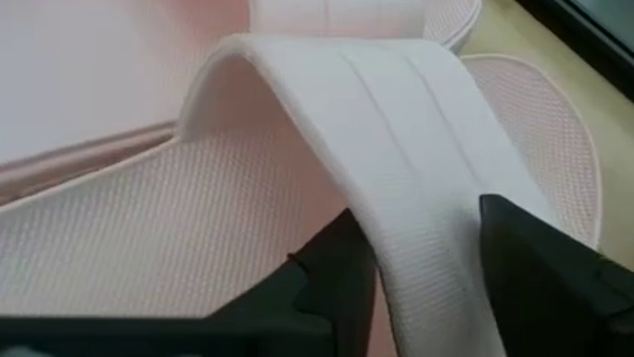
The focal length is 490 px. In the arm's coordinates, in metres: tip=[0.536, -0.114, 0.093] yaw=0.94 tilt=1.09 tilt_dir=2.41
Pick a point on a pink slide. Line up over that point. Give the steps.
Pink slide: at (52, 46)
Going straight down, the gripper lands at: (426, 214)
Gap right in the image ≈ -0.106 m
Gap up in the image ≈ 0.053 m
Image right, in the arm's axes = (cos(yaw), sin(yaw)) = (cos(0.94), sin(0.94)) = (0.590, 0.808)
Image up, in the arm's axes = (-sin(yaw), cos(yaw)) = (-0.808, 0.590)
Move = gap right × image right + gap up × image up = -0.106 × (0.590, 0.808) + 0.053 × (-0.808, 0.590) = (-0.105, -0.054) m
New position = tip + move = (0.536, -0.114) + (-0.105, -0.054) = (0.431, -0.168) m
Distance to move = √((-0.105)² + (-0.054)²) = 0.118 m
Lined up already (within 0.02 m)? 0.118 ≥ 0.02, so no
